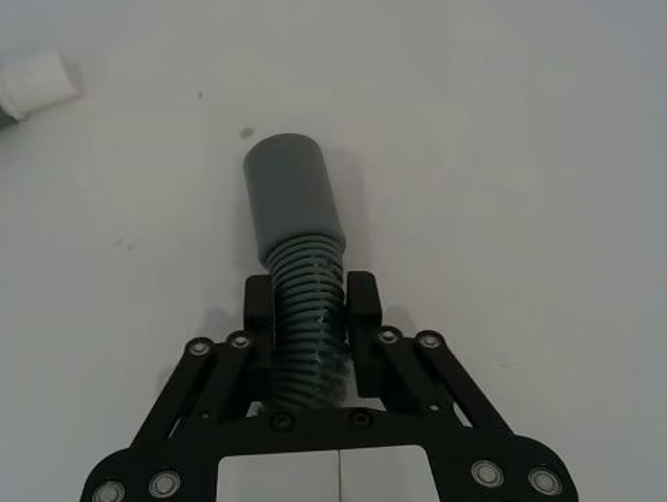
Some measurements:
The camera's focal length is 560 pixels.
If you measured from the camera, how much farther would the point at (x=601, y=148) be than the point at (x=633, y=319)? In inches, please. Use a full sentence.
Compared with the point at (x=633, y=319), the point at (x=601, y=148) is farther from the lens by 1.1 inches.
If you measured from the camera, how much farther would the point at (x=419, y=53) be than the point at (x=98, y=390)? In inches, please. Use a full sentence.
Compared with the point at (x=98, y=390), the point at (x=419, y=53) is farther from the lens by 2.0 inches.
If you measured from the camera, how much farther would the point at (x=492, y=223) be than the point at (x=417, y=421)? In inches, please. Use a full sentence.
Compared with the point at (x=417, y=421), the point at (x=492, y=223) is farther from the lens by 2.9 inches.
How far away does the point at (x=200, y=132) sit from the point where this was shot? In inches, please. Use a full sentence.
From the viewpoint of this photo, the point at (x=200, y=132) is 8.2 inches away.
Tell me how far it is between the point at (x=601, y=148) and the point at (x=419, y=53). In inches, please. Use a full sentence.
The point at (x=601, y=148) and the point at (x=419, y=53) sit about 3.0 inches from each other.
